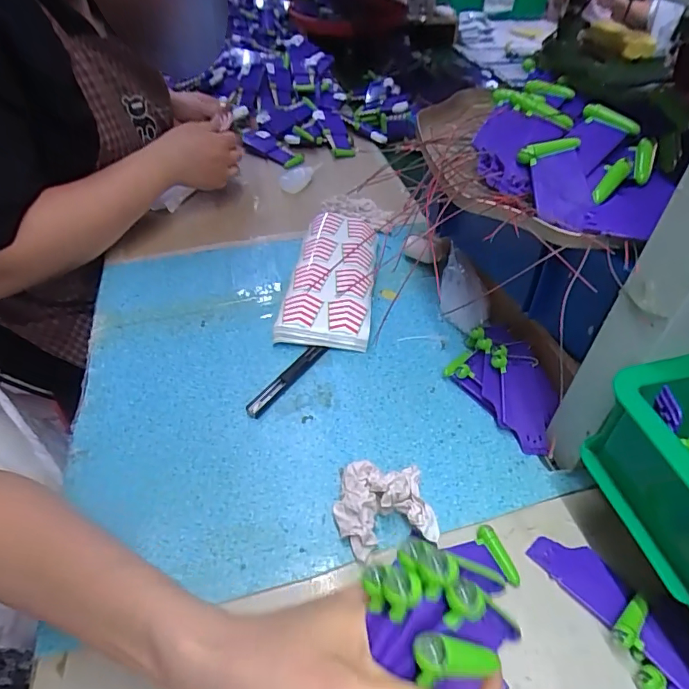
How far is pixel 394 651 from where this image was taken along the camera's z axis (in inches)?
7.12

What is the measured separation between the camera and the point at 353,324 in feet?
1.634

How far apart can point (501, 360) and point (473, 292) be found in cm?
11.6

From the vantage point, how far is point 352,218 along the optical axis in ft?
2.077

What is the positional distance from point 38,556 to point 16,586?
23 mm

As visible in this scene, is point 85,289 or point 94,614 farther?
point 85,289

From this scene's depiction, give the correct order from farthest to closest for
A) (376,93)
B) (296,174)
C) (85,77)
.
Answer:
1. (376,93)
2. (296,174)
3. (85,77)

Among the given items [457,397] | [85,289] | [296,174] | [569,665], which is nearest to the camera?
[569,665]

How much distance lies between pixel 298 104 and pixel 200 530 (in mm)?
770

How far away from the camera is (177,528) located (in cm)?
37.0

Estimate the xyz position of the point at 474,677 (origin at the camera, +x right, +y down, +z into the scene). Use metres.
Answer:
(0.049, 0.126, 0.182)

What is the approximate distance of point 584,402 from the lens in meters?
0.372

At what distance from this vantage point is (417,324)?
0.535 metres

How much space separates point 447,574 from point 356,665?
47mm

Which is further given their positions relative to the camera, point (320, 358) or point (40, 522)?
point (320, 358)

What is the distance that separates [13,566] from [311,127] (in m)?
0.766

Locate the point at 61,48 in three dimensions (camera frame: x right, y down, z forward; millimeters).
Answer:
(-287, -300, 485)

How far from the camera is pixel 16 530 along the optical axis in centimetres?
26.8

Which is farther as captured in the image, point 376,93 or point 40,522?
point 376,93

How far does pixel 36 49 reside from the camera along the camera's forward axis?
441 mm

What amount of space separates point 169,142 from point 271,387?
374 millimetres

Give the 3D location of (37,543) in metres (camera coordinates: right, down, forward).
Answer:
(-0.167, 0.108, 0.261)

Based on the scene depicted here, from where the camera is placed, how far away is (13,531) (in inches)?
10.56
